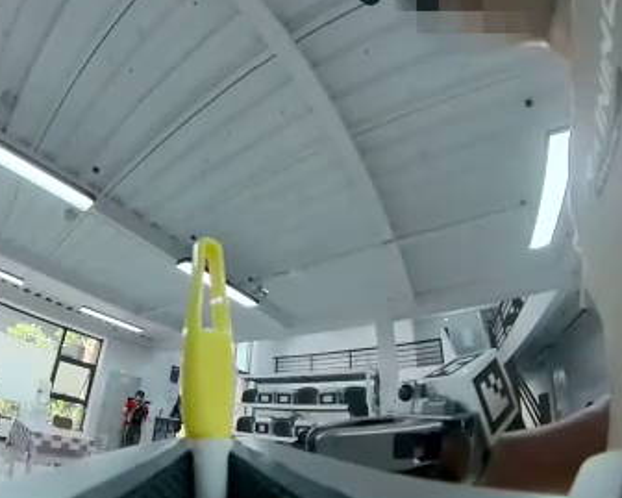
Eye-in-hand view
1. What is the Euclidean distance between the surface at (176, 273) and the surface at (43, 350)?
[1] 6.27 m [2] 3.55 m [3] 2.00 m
2
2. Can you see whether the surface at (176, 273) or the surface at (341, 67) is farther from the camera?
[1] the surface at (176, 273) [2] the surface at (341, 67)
1
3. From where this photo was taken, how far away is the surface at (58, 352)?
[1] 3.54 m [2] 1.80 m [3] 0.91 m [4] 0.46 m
1
